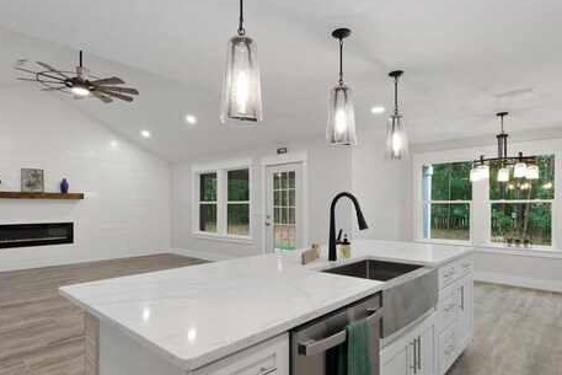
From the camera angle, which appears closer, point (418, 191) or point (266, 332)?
point (266, 332)

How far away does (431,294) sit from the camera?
207cm

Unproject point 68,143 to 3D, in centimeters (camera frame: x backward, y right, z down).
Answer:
(-715, -454, -93)

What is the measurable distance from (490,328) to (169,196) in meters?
7.38

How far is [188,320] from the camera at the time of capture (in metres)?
1.09

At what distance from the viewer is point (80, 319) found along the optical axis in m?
3.54

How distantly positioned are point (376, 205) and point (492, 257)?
1.95 meters

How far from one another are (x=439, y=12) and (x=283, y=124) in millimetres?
3540

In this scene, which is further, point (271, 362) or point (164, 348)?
point (271, 362)

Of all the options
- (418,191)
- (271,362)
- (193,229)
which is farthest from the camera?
(193,229)

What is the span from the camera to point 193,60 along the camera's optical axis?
9.05ft

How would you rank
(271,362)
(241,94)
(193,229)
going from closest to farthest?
(271,362)
(241,94)
(193,229)

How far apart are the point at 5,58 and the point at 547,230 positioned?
26.6 feet

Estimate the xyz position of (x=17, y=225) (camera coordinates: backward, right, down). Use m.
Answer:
(-6.37, -5.10, 0.74)

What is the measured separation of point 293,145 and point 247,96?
4.65 meters

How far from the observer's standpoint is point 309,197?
5.82 m

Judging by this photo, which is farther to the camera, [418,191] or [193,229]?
[193,229]

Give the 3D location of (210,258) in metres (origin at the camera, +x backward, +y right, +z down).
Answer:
(-7.52, -1.58, 1.61)

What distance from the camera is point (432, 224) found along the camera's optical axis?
6.30 metres

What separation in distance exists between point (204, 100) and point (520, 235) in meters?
5.30

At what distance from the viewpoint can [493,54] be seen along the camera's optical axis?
270cm

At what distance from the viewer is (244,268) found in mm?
1955

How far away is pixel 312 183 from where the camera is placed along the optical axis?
5770mm
